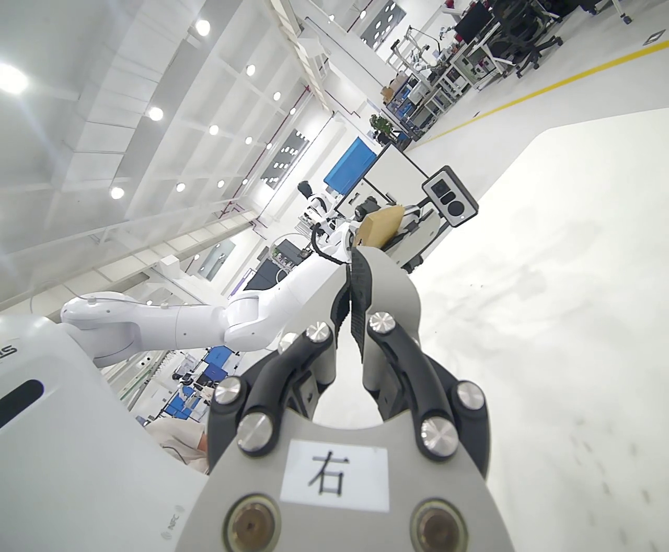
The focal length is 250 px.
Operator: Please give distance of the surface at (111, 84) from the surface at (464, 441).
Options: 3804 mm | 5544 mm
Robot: 3804 mm
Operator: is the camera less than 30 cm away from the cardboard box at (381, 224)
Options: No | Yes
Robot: Yes
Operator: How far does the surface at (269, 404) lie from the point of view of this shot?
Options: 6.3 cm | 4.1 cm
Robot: 6.3 cm
